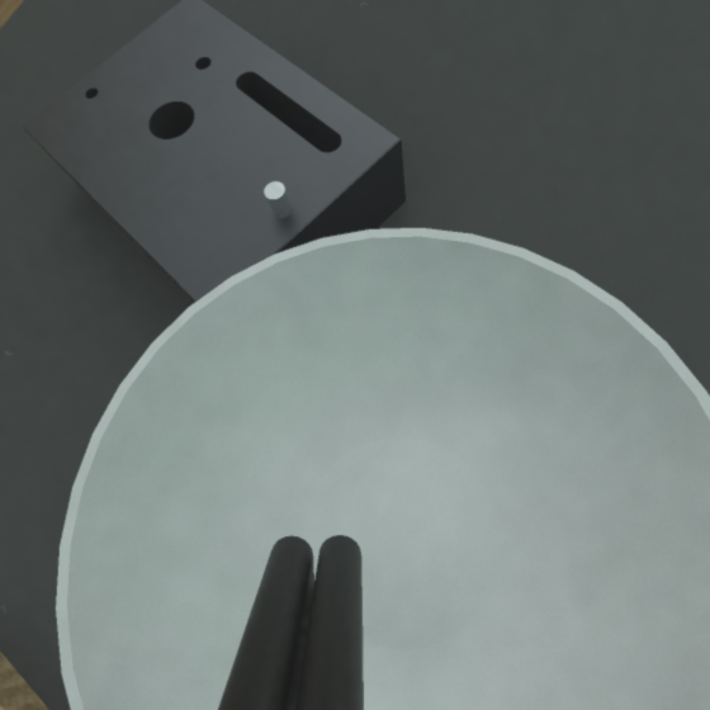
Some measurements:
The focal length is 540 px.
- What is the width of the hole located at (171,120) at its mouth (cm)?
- 2.0 centimeters
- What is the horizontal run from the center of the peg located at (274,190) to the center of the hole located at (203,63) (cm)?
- 8.6 centimeters
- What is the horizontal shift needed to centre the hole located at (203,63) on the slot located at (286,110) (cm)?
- 4.9 centimeters
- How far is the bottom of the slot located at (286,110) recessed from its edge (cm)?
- 2.1 centimeters
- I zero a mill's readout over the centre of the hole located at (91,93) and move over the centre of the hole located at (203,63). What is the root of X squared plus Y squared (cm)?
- 5.0 centimeters
